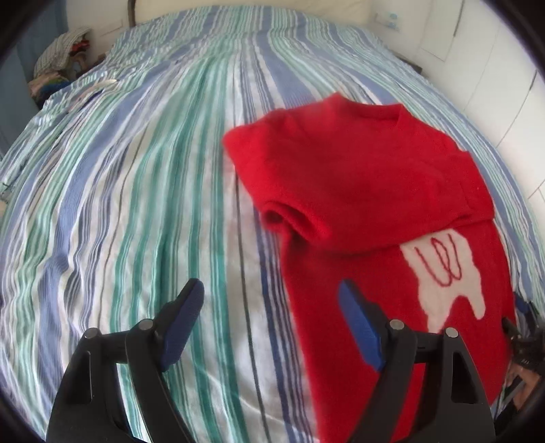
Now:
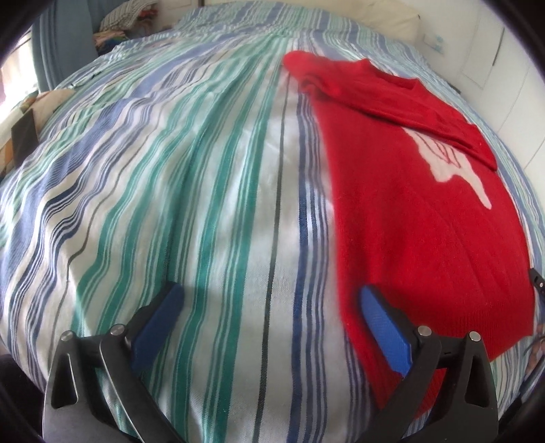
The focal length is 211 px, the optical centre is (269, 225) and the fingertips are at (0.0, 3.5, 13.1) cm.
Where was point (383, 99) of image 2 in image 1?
[375, 197]
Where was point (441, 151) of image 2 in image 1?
[442, 263]
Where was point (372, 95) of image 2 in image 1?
[361, 199]
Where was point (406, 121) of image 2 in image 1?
[405, 235]
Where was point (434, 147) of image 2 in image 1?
[435, 264]
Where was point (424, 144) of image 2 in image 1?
[424, 269]
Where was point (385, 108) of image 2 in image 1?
[380, 225]
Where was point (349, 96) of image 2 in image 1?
[336, 236]
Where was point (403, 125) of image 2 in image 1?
[400, 243]
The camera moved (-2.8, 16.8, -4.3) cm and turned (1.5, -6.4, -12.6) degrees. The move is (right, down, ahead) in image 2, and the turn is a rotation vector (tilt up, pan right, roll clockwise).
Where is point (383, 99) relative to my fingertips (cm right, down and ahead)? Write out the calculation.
Match in image 1: (375, 197)
Lens distortion: too large to triangulate
Depth by eye ≈ 21.3 cm
Right of the camera ≈ 15.2 cm
Down from the camera ≈ -16.9 cm
Offset = (right, down, depth) − fingertips = (15.2, -16.9, 21.3) − (0.0, 3.5, 13.1) = (15.2, -20.4, 8.2) cm
Between the fingers? no
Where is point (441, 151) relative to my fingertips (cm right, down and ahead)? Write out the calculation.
Match in image 1: (442, 263)
Lens distortion: too large to triangulate
Depth by eye ≈ 17.5 cm
Right of the camera ≈ 20.3 cm
Down from the camera ≈ -8.8 cm
Offset = (right, down, depth) − fingertips = (20.3, -8.8, 17.5) − (0.0, 3.5, 13.1) = (20.3, -12.3, 4.4) cm
Between the fingers? no
